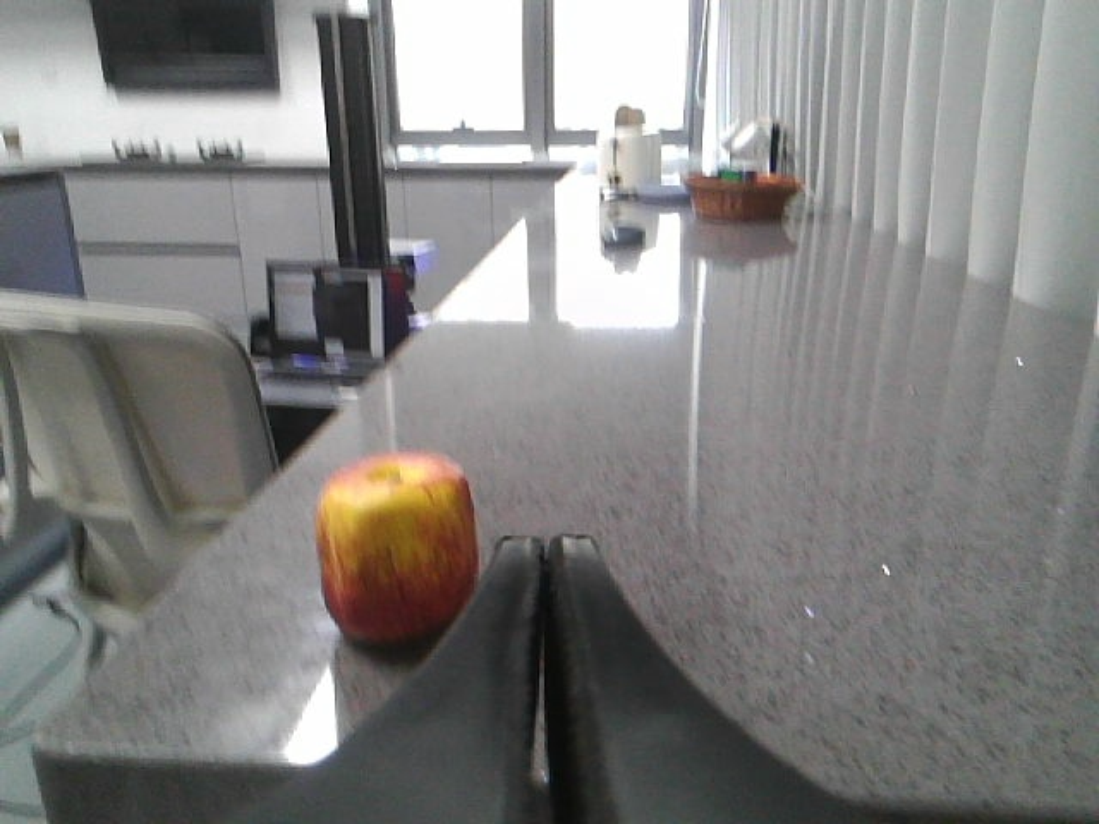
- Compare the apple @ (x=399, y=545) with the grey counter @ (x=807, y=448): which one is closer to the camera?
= apple
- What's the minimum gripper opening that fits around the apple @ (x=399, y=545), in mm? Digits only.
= 63
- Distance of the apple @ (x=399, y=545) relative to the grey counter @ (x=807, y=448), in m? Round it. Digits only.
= 0.32
